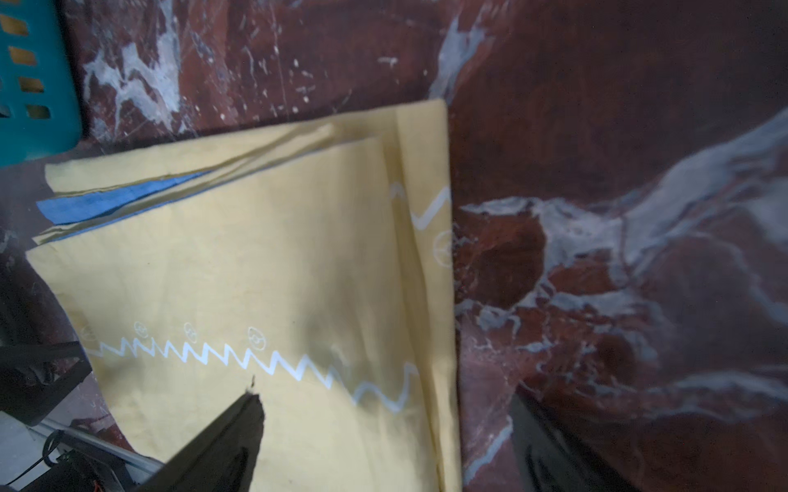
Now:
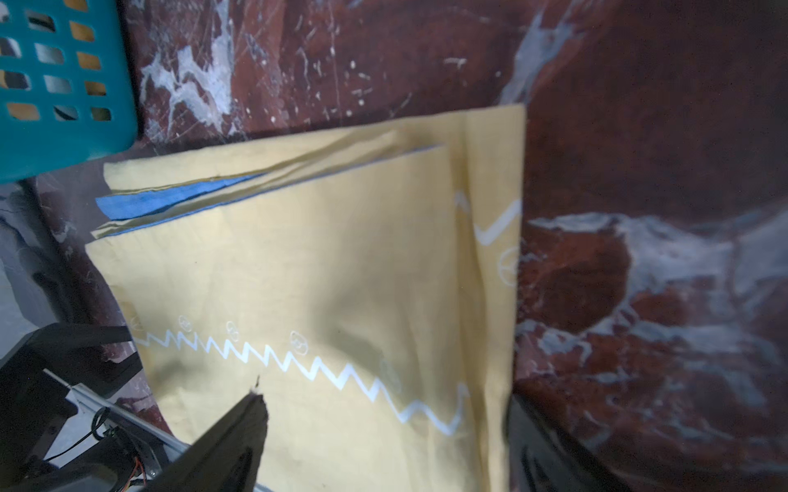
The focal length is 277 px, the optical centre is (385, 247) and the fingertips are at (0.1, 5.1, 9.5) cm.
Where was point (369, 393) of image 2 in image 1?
[325, 381]
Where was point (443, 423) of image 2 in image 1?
[391, 401]
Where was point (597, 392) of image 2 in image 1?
[528, 361]
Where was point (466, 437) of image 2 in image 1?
[415, 413]
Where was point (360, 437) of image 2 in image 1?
[323, 426]
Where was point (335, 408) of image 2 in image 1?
[296, 400]
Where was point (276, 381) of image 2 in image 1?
[237, 380]
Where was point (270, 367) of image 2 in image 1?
[230, 367]
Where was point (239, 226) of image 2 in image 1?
[190, 223]
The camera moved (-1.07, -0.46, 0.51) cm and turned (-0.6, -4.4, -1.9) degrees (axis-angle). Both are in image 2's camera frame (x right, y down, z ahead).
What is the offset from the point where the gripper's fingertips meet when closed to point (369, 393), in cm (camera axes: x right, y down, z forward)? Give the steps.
In image 1: (325, 381)
Lens distortion: small
Without the rotation = (325, 381) rotated by (0.6, 4.4, 1.9) degrees = (343, 374)
Parallax in x = 343 − 369 = -26 px
Pixels from centre = 343 − 385 = -42 px
Depth = (focal length × move right − pixels from centre × move ahead) / parallax = (277 × (-1.07) − (-42) × 0.51) / (-26) = (-296.39 − (-21.42)) / (-26) = -274.97 / (-26) = 10.6 cm
Right of the camera ≈ -0.6 cm
Down from the camera ≈ 5.2 cm
Offset = (right, down, depth) − fingertips = (-0.6, 5.2, 10.6) − (0.1, 5.1, 9.5) = (-0.7, 0.1, 1.1) cm
Between the fingers? maybe
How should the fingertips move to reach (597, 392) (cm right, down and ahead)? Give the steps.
In image 1: (528, 361)
Lens distortion: small
Without the rotation = (528, 361) rotated by (0.6, 4.4, 1.9) degrees = (551, 368)
Parallax in x = 551 − 597 = -46 px
Pixels from centre = 551 − 385 = 166 px
Depth = (focal length × move right − pixels from centre × move ahead) / parallax = (277 × (-1.07) − 166 × 0.51) / (-46) = (-296.39 − 84.66) / (-46) = -381.05 / (-46) = 8.3 cm
Right of the camera ≈ 6.4 cm
Down from the camera ≈ 4.1 cm
Offset = (right, down, depth) − fingertips = (6.4, 4.1, 8.3) − (0.1, 5.1, 9.5) = (6.3, -1.0, -1.2) cm
Between the fingers? no
